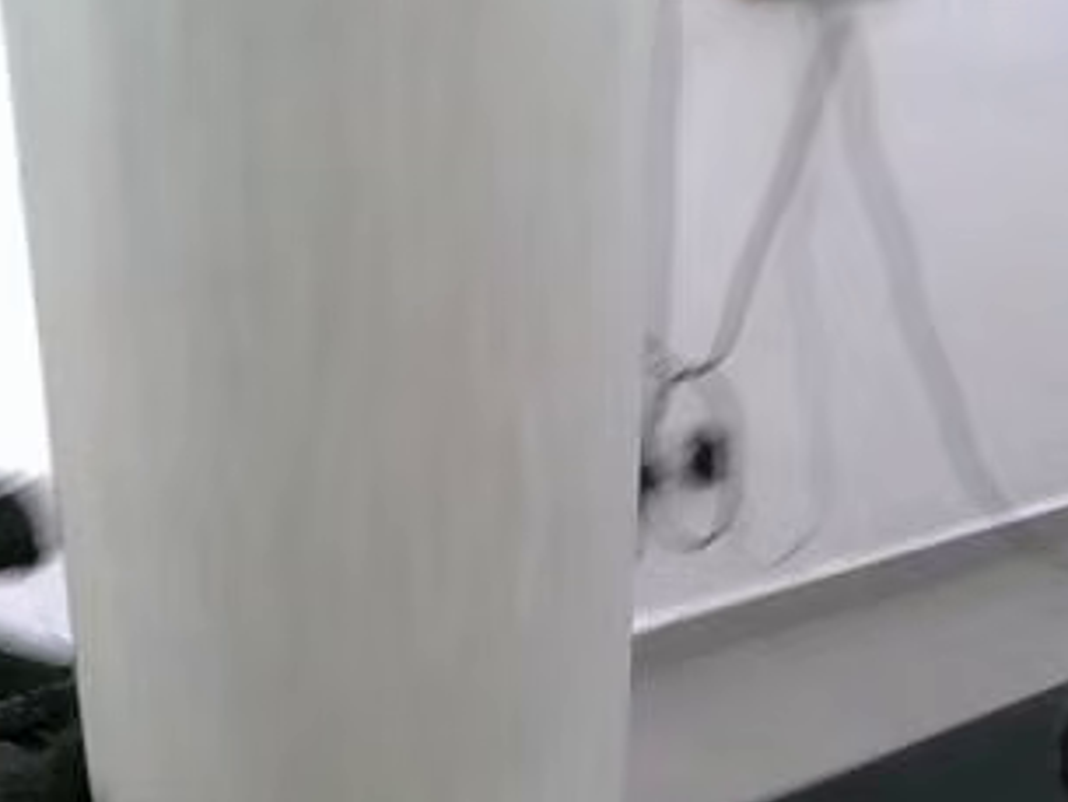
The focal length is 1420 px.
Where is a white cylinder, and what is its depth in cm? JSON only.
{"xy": [327, 8], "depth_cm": 6.2}
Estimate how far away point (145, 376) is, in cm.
7.1
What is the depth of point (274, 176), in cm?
6.5
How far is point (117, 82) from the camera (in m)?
0.07
